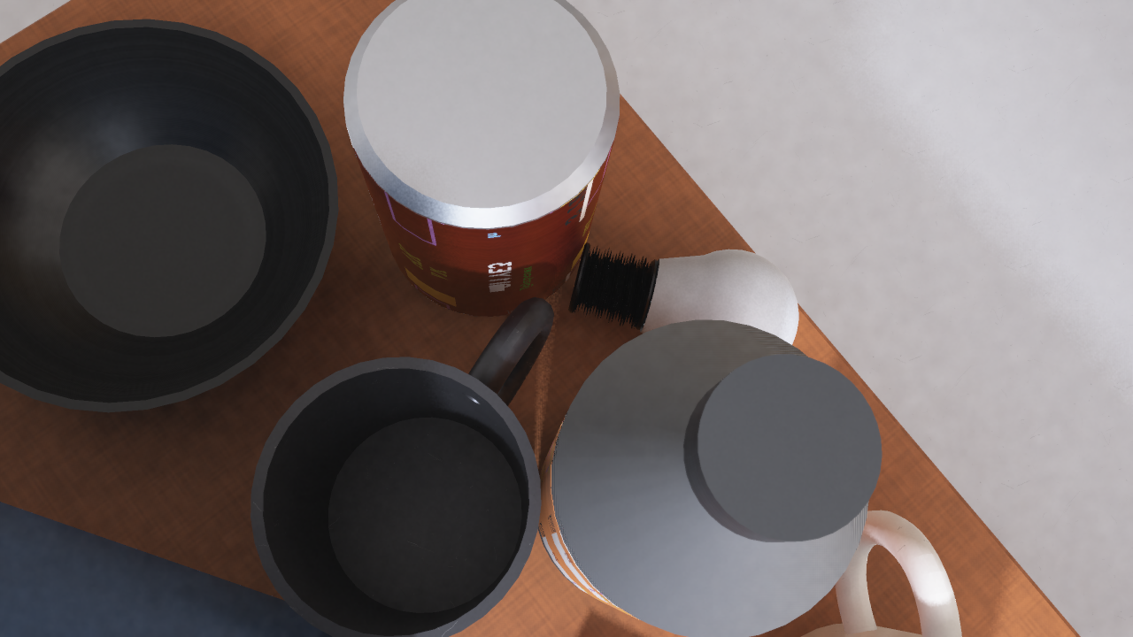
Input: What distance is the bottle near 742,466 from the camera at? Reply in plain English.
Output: Looks like 16.1 centimeters.
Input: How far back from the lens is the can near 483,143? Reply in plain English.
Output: The can near 483,143 sits about 26.5 centimeters away.
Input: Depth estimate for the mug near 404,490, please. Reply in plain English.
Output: About 34.7 centimeters.
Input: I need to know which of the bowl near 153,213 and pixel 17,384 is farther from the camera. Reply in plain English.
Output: The bowl near 153,213 lies farther out.
